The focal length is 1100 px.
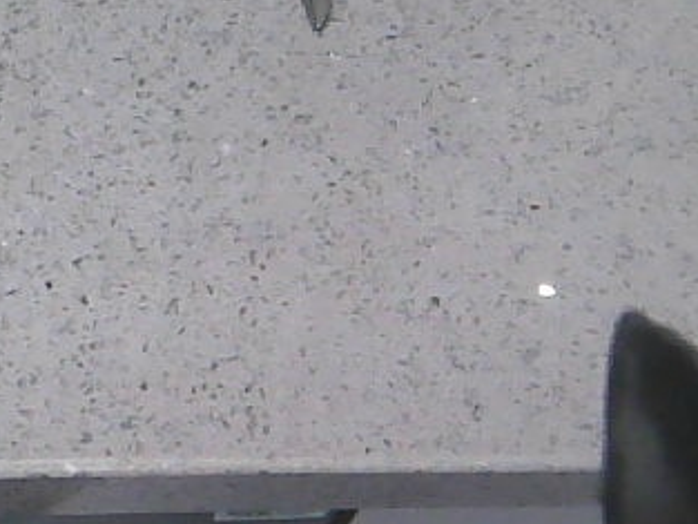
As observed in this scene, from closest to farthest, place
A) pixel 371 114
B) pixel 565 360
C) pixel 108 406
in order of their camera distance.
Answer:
pixel 108 406, pixel 565 360, pixel 371 114

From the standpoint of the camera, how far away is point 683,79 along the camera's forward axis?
0.355m

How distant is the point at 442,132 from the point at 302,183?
4.8 cm

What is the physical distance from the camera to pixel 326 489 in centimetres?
28.5

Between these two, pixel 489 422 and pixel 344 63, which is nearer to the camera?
pixel 489 422

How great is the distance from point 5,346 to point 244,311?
2.44 inches

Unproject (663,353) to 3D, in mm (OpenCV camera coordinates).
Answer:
(32, 9, 117)

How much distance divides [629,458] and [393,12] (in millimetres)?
255

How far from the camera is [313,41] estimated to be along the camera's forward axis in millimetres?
337

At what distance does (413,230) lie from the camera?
31.4 centimetres

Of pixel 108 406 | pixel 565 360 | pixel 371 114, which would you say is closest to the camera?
pixel 108 406

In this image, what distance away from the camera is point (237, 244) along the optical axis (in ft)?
0.991

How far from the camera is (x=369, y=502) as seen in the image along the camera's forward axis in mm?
292

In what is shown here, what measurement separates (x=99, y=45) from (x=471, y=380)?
5.75 inches

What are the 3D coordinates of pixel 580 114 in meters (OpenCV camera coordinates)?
(0.071, -0.046, 0.342)

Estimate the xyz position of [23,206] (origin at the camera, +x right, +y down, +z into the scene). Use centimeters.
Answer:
(-8.9, -1.5, 29.6)

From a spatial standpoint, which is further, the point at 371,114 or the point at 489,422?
the point at 371,114

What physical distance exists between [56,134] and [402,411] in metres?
0.123

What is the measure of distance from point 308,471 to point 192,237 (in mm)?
70

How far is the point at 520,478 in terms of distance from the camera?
292mm

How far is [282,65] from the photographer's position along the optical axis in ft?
1.087

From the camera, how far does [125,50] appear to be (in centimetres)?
32.4
